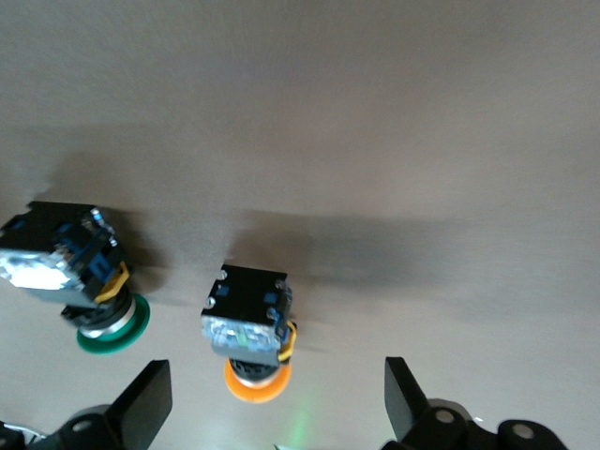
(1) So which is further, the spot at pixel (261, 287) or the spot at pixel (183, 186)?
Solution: Farther: the spot at pixel (261, 287)
